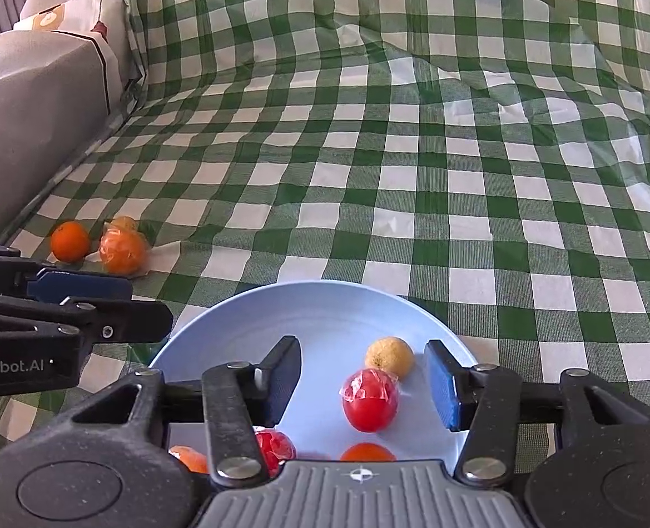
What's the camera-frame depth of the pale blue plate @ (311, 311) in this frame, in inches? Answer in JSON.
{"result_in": 10.1}
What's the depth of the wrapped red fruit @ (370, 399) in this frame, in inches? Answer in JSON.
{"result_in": 7.9}
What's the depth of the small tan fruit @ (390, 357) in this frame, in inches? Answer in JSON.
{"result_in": 8.6}
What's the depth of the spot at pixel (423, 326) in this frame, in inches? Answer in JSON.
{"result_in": 9.1}
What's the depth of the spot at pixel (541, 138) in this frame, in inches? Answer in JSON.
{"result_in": 14.8}
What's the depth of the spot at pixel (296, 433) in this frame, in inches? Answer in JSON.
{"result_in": 8.5}
